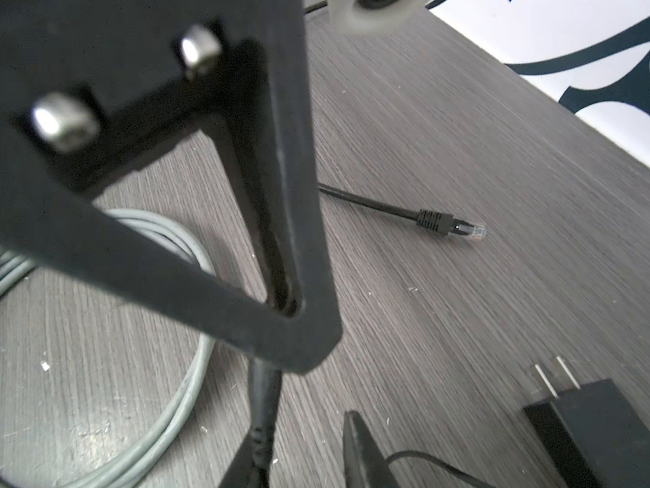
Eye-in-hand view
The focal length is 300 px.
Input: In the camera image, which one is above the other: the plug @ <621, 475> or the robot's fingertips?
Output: the robot's fingertips
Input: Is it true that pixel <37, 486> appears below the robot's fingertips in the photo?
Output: yes
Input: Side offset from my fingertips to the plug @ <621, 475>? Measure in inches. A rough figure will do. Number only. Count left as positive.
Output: -5
